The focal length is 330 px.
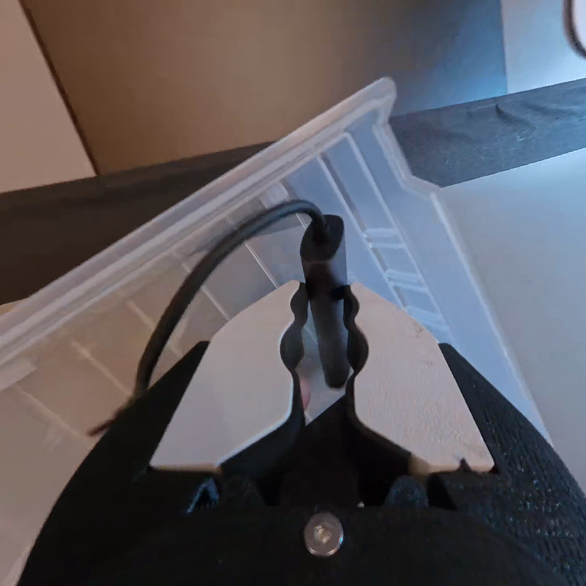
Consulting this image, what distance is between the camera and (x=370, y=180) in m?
0.117

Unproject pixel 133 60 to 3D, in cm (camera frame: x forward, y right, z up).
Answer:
(16.8, -7.4, 10.8)

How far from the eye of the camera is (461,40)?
203mm

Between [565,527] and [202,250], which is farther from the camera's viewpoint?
[202,250]

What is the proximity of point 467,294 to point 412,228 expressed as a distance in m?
0.032

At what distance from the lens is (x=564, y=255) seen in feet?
0.833

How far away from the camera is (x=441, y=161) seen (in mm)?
214

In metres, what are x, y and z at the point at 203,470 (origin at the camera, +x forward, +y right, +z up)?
(0.063, -0.017, -0.034)

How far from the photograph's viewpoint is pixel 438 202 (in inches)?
4.12

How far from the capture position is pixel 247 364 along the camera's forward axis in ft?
0.287

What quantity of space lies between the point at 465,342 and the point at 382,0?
19.4cm

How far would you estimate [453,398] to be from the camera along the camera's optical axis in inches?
2.87

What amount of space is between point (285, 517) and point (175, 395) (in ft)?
0.135

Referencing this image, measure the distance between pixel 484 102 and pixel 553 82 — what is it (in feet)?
0.200

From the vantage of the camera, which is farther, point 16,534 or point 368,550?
point 16,534

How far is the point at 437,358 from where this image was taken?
3.35 inches

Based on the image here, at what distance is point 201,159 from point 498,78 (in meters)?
0.200

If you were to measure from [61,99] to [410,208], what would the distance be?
16.5 centimetres

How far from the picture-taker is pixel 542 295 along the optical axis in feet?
0.838

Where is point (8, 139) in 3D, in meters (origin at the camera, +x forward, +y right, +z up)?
(0.163, -0.125, 0.067)
